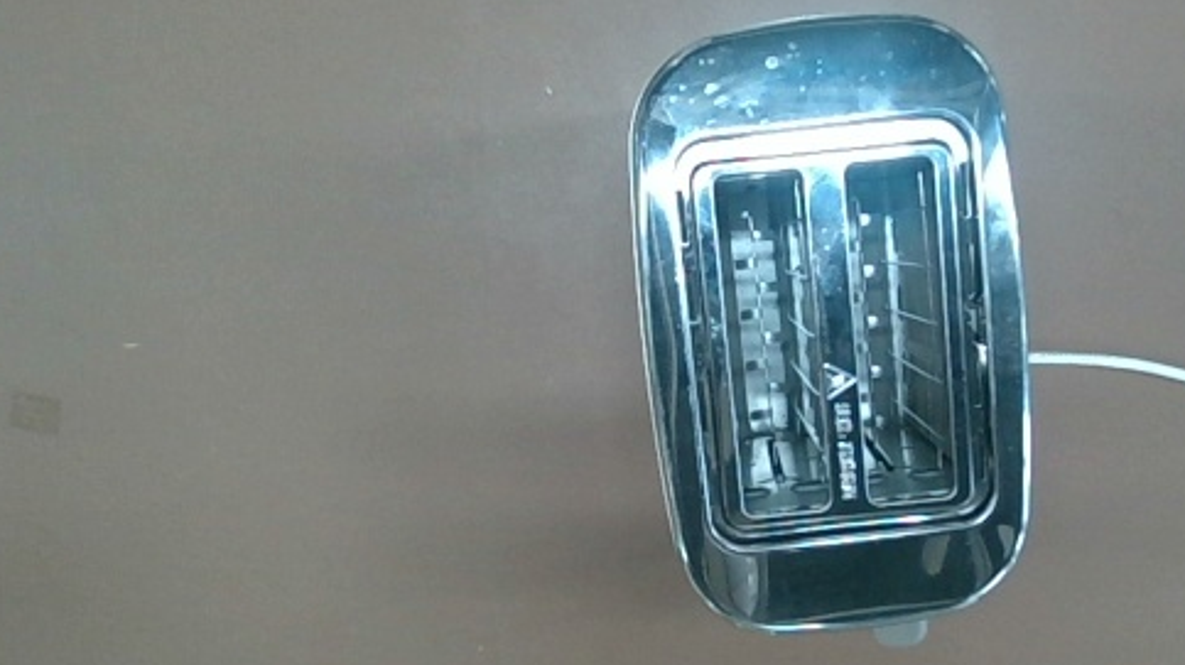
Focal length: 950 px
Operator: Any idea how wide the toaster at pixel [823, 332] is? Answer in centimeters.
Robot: approximately 15.5 centimetres
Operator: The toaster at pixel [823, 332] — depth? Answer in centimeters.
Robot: approximately 39.0 centimetres
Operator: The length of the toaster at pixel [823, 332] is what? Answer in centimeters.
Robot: approximately 24.8 centimetres
